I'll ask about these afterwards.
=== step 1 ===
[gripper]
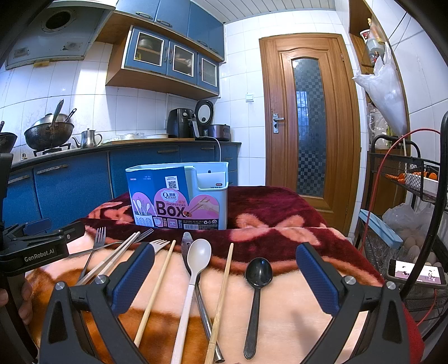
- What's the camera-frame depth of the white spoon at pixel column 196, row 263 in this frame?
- around 18.3 cm
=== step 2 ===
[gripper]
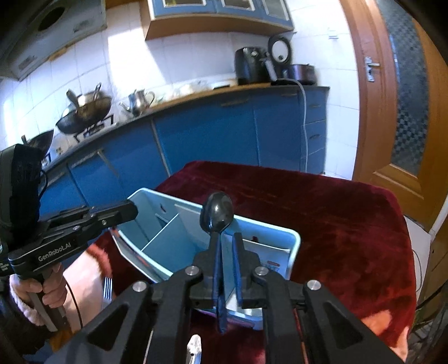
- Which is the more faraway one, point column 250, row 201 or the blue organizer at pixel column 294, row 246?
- point column 250, row 201
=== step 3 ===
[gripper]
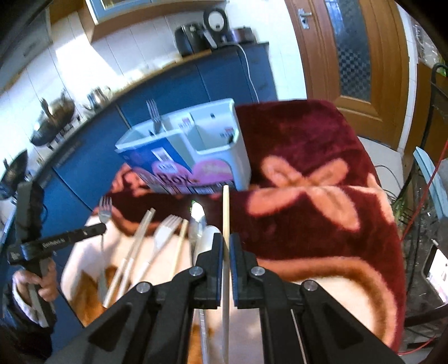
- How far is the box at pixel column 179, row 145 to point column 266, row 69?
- around 140.0 cm
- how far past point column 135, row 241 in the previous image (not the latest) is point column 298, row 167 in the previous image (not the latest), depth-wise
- around 93.8 cm
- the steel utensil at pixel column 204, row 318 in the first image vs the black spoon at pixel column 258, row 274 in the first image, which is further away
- the black spoon
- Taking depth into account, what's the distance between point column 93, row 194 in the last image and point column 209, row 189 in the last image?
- around 66.6 cm
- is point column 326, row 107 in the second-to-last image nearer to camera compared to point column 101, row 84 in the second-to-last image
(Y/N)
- N
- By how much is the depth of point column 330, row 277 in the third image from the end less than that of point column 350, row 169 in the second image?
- 105.0 cm
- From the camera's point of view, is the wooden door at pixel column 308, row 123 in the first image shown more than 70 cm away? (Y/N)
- Y
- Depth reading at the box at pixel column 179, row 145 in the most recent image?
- around 18.7 cm
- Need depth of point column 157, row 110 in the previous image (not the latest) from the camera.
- around 53.9 cm
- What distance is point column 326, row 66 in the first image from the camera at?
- around 98.7 cm
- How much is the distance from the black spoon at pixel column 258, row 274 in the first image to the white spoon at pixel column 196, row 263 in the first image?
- around 7.0 cm
